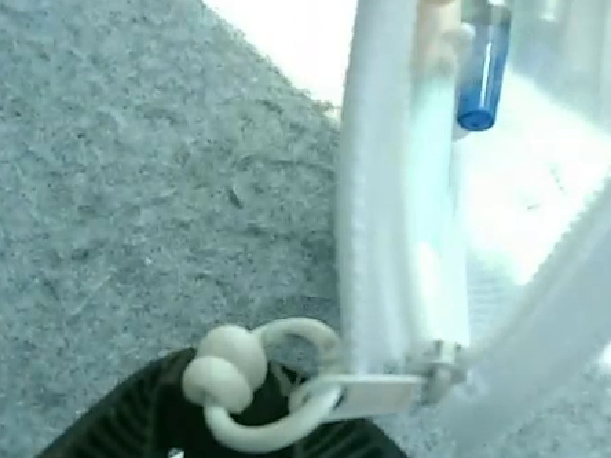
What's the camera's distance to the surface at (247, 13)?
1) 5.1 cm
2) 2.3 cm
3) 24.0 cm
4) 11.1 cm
3
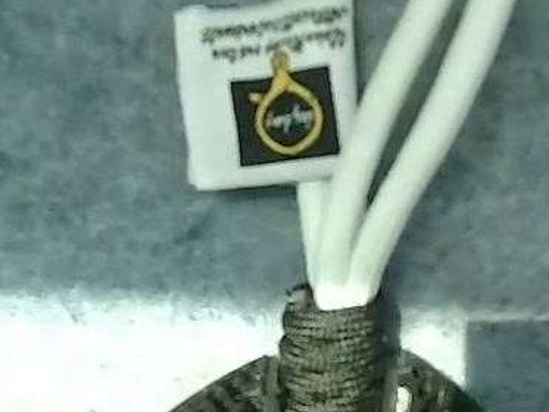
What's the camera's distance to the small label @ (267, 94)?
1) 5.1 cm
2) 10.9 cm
2
